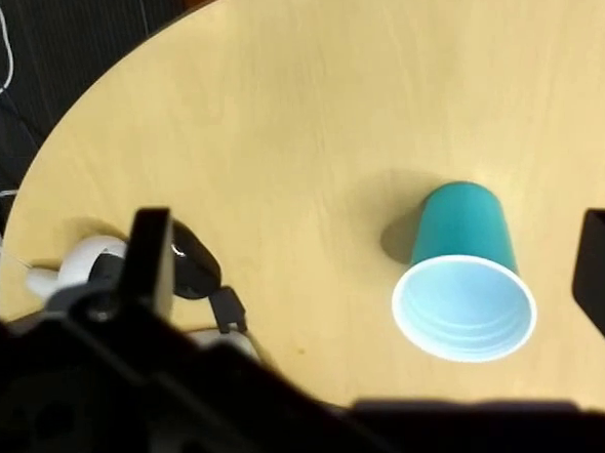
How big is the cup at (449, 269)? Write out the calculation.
Physical size ≈ 12.6 cm
Opposite edges: (425, 201), (482, 361)
Size in pixels = √((482 - 425)² + (361 - 201)²) = 170 px
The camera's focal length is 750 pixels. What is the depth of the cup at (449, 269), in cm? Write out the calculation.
Depth = focal length · physical size / size in pixels = 750 · 12.6 / 170 = 55.6 cm
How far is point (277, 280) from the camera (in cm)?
70.5
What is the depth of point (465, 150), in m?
0.593
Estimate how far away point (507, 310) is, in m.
0.544
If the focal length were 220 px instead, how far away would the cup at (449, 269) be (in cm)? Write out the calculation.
Depth = focal length · physical size / size in pixels = 220 · 12.6 / 170 = 16.3 cm
